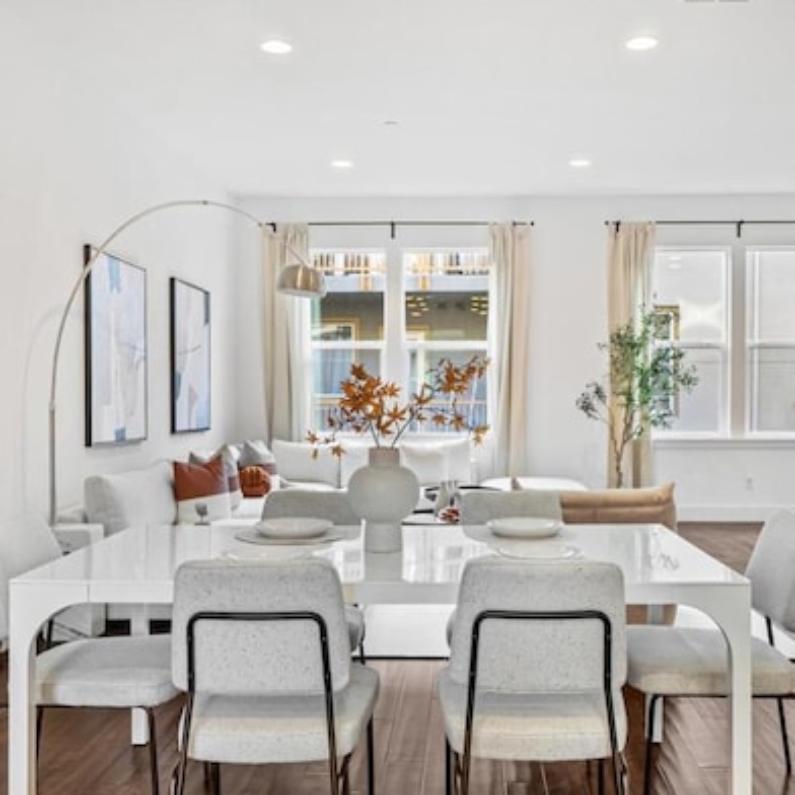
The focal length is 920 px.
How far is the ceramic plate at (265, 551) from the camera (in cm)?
245.8
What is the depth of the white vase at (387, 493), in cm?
254.7
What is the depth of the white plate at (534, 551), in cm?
246.9
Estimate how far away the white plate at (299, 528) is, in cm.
266.8
